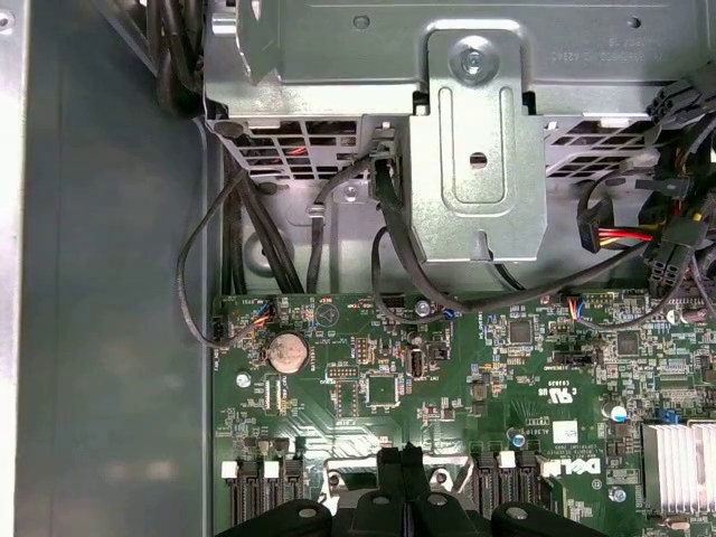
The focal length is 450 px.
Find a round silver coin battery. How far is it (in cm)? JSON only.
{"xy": [288, 351], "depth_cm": 22.6}
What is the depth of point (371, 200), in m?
0.247
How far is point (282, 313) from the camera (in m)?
0.233
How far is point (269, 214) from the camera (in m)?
0.242
